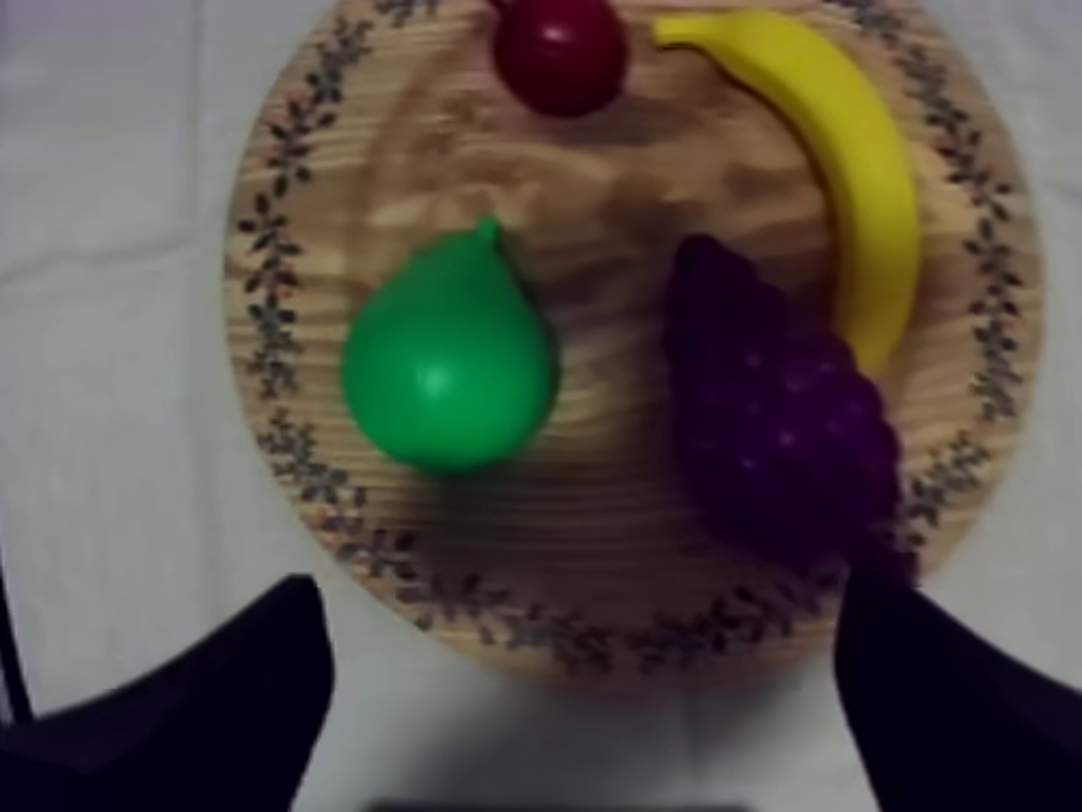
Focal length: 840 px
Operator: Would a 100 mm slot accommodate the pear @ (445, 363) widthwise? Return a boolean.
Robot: true
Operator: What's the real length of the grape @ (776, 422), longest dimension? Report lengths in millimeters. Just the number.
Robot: 111
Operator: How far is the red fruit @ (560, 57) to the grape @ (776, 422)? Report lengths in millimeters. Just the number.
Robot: 137
